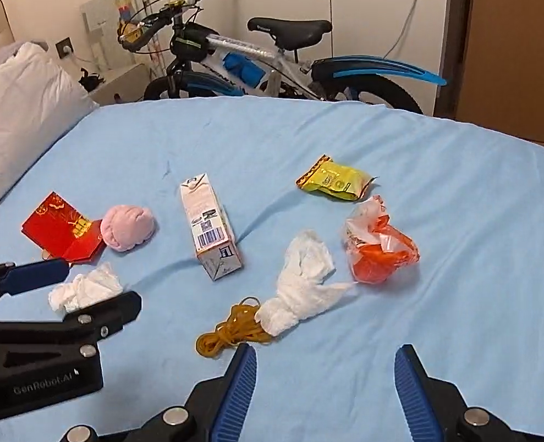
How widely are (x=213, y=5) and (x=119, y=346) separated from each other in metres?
1.286

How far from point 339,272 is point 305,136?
0.932ft

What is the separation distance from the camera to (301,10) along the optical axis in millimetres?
1067

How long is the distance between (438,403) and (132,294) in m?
0.161

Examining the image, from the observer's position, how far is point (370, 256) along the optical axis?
277 mm

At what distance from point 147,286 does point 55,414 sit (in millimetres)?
181

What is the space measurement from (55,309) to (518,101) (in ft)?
5.929

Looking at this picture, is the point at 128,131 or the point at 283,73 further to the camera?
the point at 283,73

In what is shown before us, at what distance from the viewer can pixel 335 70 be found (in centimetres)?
88.2

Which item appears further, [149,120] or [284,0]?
[284,0]

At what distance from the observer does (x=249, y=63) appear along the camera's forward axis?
104.4 cm

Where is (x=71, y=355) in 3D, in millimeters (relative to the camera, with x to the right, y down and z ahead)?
(-83, 49, 111)

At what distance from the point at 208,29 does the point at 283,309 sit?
3.456ft

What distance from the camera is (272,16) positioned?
111.9 cm

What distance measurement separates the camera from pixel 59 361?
10.6 centimetres

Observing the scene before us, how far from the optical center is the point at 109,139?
70.0 centimetres

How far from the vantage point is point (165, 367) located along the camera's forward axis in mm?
286

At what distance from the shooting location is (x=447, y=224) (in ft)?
1.173

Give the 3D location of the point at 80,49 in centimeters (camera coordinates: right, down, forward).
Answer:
(-99.6, -89.2, 136.4)

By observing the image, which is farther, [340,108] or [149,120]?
[149,120]

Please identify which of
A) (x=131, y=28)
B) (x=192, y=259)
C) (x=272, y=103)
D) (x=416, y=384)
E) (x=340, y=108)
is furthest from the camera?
(x=131, y=28)

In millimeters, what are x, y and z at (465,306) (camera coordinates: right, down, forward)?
(184, 79, 278)

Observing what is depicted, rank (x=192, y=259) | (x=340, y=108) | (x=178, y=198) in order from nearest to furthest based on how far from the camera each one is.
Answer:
(x=192, y=259), (x=178, y=198), (x=340, y=108)
